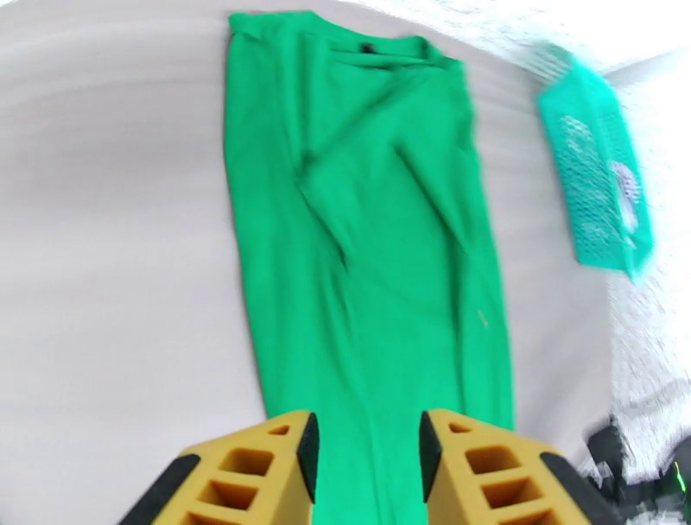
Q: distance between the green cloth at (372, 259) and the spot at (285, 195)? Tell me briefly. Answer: Close to 8.5 centimeters.
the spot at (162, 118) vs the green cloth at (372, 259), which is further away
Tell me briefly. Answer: The farther one is the green cloth at (372, 259).
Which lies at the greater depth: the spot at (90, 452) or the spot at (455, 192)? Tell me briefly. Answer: I think the spot at (455, 192).
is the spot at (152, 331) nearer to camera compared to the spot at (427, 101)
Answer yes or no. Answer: yes
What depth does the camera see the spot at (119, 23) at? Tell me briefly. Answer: Roughly 18.9 centimeters from the viewpoint.
